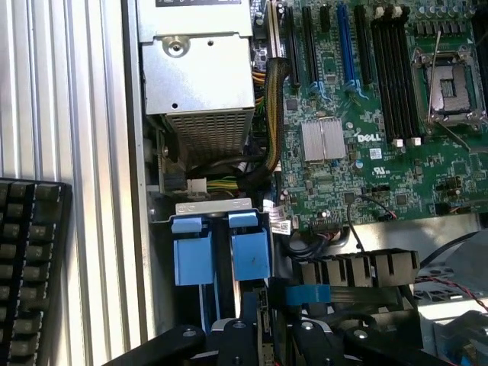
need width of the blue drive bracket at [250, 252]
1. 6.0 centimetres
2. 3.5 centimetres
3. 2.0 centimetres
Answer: 3.
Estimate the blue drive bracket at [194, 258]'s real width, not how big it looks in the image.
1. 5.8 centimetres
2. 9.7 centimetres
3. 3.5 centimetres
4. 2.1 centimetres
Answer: 4.
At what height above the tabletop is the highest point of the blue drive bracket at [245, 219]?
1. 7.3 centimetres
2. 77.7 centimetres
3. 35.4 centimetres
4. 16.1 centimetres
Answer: 4.
